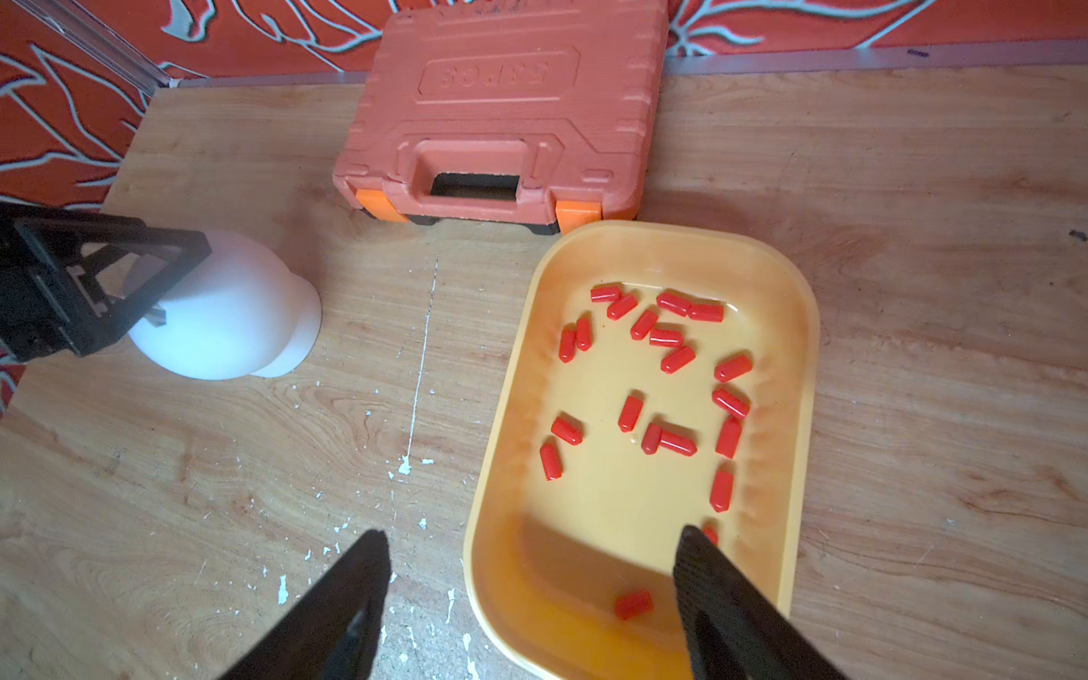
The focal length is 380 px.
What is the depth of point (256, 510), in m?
0.34
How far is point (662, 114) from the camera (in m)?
0.34
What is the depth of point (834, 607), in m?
0.23
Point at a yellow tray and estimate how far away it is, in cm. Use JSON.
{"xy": [568, 542], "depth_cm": 27.0}
